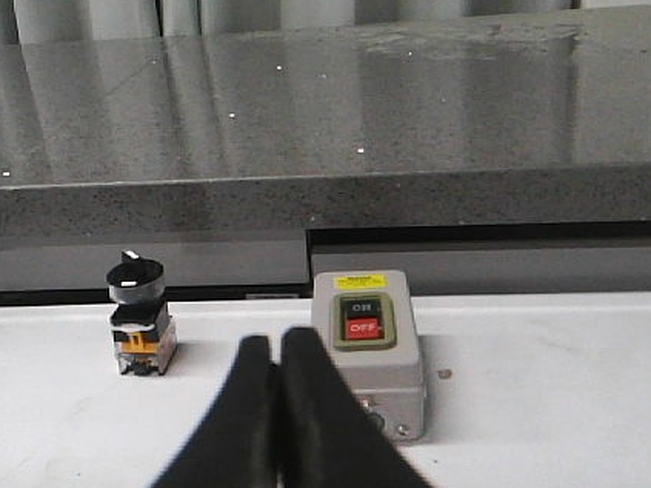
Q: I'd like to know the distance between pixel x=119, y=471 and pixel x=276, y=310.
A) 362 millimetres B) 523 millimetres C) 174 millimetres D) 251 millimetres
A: C
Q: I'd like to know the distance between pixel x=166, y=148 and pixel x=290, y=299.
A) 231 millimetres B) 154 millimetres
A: B
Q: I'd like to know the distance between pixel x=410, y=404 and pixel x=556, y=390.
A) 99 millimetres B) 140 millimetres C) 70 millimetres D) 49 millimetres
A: A
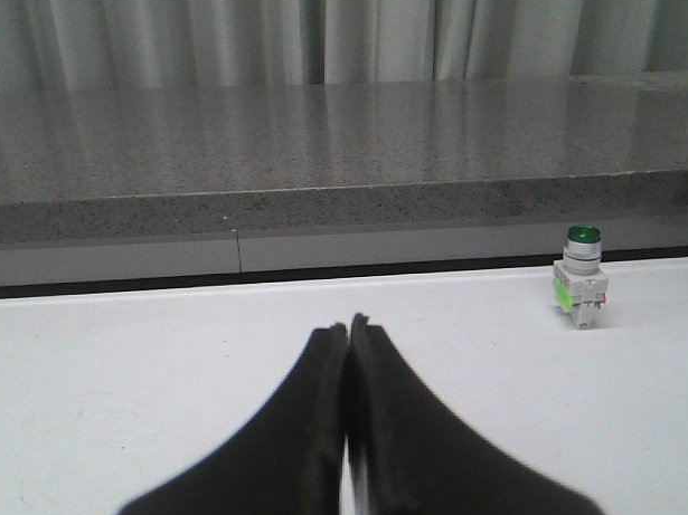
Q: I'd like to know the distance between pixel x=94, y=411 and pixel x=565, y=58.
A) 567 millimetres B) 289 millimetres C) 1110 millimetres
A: C
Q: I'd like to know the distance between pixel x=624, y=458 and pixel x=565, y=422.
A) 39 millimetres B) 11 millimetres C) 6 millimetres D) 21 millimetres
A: A
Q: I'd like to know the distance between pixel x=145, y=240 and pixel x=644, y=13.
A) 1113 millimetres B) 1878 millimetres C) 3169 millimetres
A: A
